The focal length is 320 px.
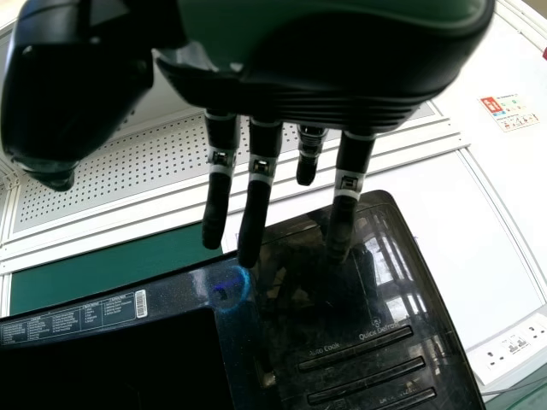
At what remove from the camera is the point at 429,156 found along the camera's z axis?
0.640m

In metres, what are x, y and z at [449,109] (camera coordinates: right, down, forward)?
(0.356, -0.212, 0.684)

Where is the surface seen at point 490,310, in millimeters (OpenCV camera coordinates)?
(343, 196, 489)

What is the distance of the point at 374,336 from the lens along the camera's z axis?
0.157 meters

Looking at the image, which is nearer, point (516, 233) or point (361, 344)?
point (361, 344)

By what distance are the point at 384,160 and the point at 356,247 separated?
477mm

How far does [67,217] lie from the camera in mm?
609

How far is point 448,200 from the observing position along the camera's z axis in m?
0.591

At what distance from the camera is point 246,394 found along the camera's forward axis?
173 millimetres

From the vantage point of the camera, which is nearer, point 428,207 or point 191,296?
point 191,296

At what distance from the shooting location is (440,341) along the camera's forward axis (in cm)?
15.0

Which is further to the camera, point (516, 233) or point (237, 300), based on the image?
point (516, 233)

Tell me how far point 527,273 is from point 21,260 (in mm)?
1057

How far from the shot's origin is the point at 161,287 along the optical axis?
0.219 m

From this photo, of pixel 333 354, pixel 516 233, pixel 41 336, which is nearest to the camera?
pixel 333 354

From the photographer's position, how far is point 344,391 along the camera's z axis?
0.475ft

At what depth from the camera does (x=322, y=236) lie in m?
0.194

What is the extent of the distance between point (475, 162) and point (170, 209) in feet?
2.070

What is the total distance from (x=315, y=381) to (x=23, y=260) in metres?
0.748

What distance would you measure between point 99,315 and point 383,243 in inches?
8.66

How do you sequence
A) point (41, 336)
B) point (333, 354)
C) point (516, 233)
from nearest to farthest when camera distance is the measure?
1. point (333, 354)
2. point (41, 336)
3. point (516, 233)

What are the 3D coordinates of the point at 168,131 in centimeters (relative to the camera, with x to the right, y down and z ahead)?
(-30.5, -16.3, 71.5)

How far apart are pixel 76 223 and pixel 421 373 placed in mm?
711
